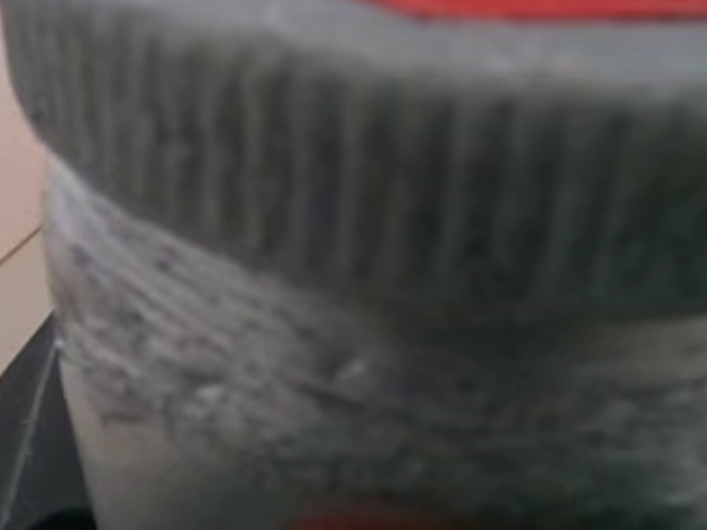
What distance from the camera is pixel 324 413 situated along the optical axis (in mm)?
58

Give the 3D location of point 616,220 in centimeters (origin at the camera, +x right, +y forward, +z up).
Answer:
(1.3, 4.9, 0.2)

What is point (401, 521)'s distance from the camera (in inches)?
2.36

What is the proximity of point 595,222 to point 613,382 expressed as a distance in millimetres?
12

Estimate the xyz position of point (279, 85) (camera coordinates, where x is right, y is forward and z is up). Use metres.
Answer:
(-0.004, 0.046, 0.009)

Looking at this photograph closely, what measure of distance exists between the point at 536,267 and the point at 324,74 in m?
0.016

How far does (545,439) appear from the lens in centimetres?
5.8

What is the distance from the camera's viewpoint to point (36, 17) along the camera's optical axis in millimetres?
52

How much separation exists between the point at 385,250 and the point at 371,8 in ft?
0.043

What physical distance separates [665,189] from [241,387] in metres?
0.028

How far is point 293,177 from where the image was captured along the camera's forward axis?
0.049 m

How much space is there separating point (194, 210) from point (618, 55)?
24mm

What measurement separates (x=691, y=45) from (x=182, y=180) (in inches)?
1.09

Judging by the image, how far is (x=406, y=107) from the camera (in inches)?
1.79

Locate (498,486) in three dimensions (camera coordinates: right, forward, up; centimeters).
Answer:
(0.9, 5.9, -1.3)

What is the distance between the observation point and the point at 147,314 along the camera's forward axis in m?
0.060

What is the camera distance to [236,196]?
0.051 m

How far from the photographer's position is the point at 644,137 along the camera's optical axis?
0.046 metres
